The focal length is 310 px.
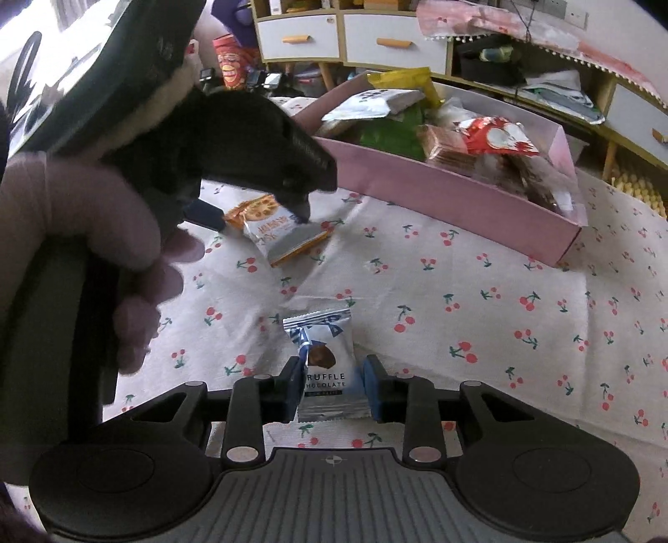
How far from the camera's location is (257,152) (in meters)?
0.118

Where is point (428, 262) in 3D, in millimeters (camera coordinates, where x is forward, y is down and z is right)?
(205, -17, 63)

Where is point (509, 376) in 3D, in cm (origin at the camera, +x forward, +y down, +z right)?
(15.3, 5.0, 10.0)

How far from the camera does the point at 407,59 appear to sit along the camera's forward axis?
0.815 meters

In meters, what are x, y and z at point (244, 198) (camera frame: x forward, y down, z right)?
(0.256, -0.078, -0.079)

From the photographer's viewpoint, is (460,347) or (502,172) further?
(502,172)

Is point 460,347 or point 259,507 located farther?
point 460,347

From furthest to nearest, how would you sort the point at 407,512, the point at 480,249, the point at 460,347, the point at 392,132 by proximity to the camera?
1. the point at 392,132
2. the point at 480,249
3. the point at 460,347
4. the point at 407,512

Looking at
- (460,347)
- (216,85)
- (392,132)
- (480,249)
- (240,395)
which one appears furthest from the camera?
(216,85)

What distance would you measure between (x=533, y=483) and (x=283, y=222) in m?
0.203

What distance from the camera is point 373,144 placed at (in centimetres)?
23.9

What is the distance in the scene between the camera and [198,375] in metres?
0.166

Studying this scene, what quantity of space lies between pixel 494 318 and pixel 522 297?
0.030m

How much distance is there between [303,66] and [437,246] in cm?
123.9

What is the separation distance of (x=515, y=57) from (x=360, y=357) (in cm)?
103.1

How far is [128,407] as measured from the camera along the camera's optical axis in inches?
6.07

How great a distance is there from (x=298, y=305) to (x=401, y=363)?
0.071m

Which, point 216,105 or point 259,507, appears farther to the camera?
point 216,105

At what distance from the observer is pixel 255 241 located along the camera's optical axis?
0.694 ft

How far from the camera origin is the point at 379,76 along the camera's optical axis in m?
0.260

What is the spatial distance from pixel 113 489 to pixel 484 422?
0.268 ft

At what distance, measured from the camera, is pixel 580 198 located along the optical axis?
152mm

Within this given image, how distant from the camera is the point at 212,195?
0.265 meters
